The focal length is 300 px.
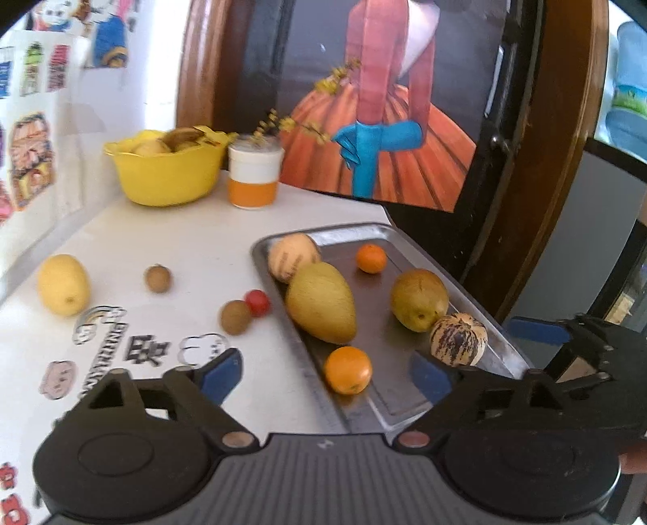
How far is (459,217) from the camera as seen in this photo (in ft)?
2.97

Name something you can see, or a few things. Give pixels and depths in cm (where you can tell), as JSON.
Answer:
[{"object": "yellow oval lemon", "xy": [63, 289]}, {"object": "white table", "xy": [194, 242], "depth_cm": 33.8}, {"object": "grey metal tray", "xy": [377, 303], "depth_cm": 29.7}]

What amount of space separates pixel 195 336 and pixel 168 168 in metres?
0.25

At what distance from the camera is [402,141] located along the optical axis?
29.11 inches

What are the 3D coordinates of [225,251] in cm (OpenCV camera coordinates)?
(-11.7, -3.2, 33.3)

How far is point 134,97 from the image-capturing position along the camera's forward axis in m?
0.38

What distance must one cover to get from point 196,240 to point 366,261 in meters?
0.21

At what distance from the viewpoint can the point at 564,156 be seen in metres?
0.53

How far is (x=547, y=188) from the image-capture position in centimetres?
60.5

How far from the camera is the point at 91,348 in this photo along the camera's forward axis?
0.605 feet

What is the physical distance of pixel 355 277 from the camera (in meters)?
0.33

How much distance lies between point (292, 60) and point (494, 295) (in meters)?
0.88

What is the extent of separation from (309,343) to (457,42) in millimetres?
855

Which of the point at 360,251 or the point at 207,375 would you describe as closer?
the point at 207,375

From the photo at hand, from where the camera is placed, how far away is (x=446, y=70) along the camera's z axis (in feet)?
2.02

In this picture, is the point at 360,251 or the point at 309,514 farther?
the point at 360,251

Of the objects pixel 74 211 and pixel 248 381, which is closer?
pixel 248 381

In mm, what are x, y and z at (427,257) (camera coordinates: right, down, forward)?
(123, -27, 348)
